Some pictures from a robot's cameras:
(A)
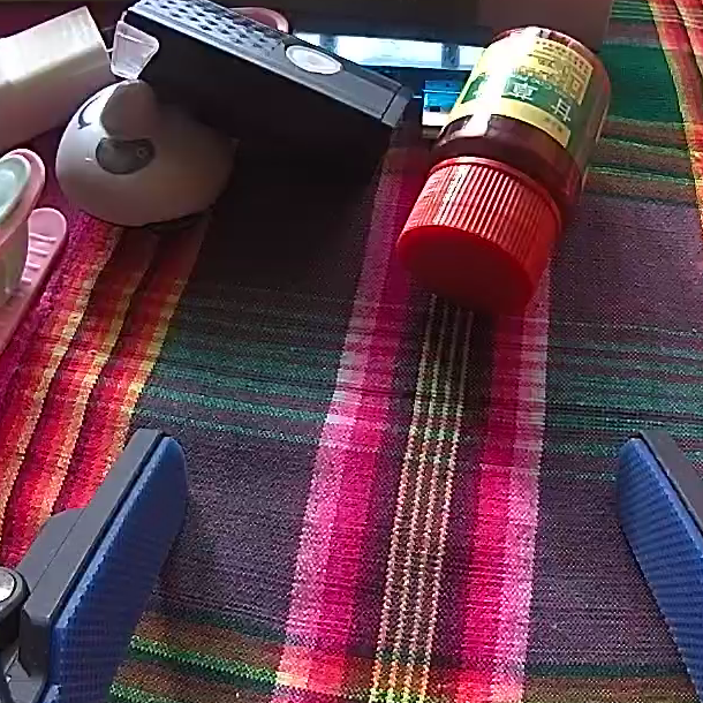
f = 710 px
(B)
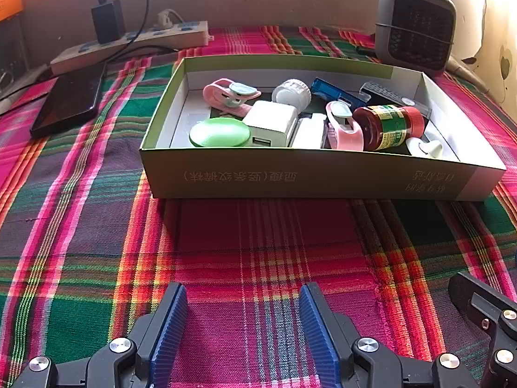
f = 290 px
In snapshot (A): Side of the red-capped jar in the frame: right.
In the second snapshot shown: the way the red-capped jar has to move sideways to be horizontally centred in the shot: left.
